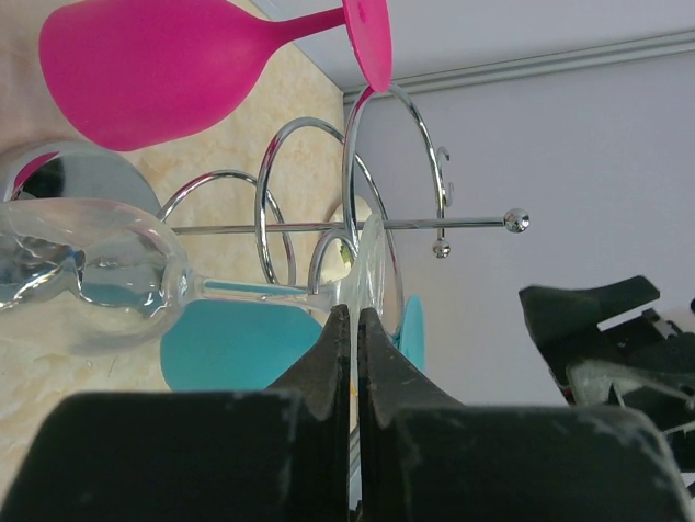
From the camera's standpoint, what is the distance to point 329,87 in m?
0.815

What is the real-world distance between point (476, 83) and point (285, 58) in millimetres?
412

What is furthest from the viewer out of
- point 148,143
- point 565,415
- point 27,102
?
point 27,102

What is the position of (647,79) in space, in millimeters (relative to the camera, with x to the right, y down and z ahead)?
(546, -331, 763)

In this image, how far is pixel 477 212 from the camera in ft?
2.863

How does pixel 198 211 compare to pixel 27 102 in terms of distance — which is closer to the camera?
pixel 27 102

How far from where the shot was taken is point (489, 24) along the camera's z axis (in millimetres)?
683

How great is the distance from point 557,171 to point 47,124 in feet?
2.659

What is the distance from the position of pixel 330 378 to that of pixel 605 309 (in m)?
0.314

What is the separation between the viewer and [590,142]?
79.8 centimetres

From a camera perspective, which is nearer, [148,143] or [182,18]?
[182,18]

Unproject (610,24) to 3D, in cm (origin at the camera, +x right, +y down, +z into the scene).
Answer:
(43.7, -39.4, 69.9)

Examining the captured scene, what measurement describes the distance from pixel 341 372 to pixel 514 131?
87.0cm

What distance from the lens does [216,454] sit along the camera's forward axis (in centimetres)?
3.2

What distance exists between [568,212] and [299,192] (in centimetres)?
52.1

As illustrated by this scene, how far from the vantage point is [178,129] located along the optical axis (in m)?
0.242

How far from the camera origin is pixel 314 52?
73.3 centimetres

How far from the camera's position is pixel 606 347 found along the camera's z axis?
1.053ft

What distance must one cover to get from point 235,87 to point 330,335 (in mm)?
166

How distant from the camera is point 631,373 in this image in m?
0.252

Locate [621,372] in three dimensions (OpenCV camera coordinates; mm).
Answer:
(163, 66, 250)

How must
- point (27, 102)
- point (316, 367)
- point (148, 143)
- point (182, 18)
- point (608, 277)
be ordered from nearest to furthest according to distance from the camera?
point (316, 367) → point (182, 18) → point (148, 143) → point (27, 102) → point (608, 277)

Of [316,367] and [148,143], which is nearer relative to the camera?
[316,367]
